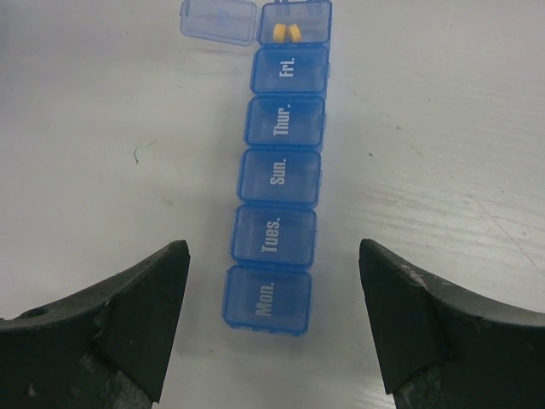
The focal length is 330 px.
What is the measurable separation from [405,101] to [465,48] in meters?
0.044

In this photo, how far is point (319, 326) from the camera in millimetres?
162

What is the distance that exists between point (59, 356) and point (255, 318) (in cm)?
9.3

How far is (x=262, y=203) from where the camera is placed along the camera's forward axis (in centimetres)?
15.8

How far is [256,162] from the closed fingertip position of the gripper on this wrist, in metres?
0.043

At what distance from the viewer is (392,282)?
10.4 centimetres

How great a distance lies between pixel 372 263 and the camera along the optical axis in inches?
4.98

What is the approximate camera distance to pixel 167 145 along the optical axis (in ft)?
0.653

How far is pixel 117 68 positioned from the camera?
21.8 cm

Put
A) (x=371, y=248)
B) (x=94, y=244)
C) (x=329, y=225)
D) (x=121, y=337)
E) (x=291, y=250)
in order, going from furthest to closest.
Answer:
(x=94, y=244)
(x=329, y=225)
(x=291, y=250)
(x=371, y=248)
(x=121, y=337)

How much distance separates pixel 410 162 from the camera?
0.171m

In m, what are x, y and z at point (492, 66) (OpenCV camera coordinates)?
(0.114, -0.073, 0.174)

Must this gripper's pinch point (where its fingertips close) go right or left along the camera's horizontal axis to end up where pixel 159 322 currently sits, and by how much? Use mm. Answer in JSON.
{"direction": "left", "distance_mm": 37}

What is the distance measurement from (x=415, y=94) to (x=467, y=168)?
0.157 feet

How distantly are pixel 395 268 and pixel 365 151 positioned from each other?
0.284 feet

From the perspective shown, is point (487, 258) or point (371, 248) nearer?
point (371, 248)

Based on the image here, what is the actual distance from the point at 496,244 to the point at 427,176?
0.045m

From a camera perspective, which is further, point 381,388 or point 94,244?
point 94,244

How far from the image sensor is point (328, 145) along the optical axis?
0.593 ft

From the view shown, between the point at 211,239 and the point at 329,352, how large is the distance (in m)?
0.083

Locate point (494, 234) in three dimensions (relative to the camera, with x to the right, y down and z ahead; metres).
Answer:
(0.103, 0.015, 0.157)

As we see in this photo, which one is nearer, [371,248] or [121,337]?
[121,337]

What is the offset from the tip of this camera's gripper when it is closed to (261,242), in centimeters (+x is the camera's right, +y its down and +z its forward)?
(-0.5, -0.2, 0.4)

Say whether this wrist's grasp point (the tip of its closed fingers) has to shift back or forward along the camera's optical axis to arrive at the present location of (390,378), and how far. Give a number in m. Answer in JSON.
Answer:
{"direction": "back", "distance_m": 0.041}

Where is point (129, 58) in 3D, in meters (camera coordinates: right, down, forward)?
(-0.098, -0.096, 0.218)

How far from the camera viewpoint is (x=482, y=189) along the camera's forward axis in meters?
0.162

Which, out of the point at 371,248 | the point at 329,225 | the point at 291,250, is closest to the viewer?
the point at 371,248
